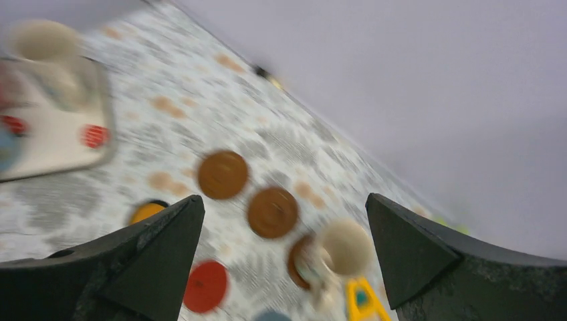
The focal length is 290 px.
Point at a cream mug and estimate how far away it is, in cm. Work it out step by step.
Position in the image: (42, 43)
Endpoints: (34, 79), (80, 36)
Size in pixels = sqrt((80 - 34)^2 + (79 - 36)^2) = 63 px
Actual size ≈ 9.8 cm
Depth = focal length * actual size / size in pixels = 290 * 9.8 / 63 = 45.1 cm
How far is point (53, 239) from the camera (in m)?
0.454
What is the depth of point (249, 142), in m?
0.633
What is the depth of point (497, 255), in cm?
7.0
